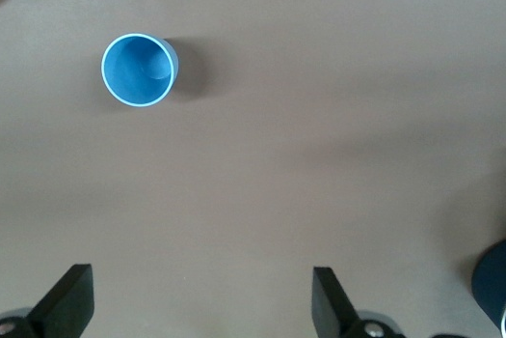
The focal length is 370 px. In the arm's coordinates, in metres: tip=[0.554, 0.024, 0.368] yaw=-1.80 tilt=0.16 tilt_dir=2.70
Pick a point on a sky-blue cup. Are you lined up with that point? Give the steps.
Sky-blue cup: pixel (139, 61)
Spot straight below the gripper: (229, 110)
Gap right in the picture: about -0.119 m
Gap up in the picture: about 0.070 m
Picture right, in the arm's axes = (cos(yaw), sin(yaw)) = (cos(-1.80), sin(-1.80)) = (-0.227, -0.974)
Picture up, in the arm's axes = (-sin(yaw), cos(yaw)) = (0.974, -0.227)
Move = gap right * picture right + gap up * picture up = -0.119 * (-0.227, -0.974) + 0.070 * (0.974, -0.227) = (0.095, 0.100) m
Target = tip + move = (0.554, 0.024) + (0.095, 0.100) = (0.649, 0.124) m
Distance to move = sqrt(0.095^2 + 0.100^2) = 0.138 m
Lined up (within 0.02 m)? 0.138 >= 0.02, so no
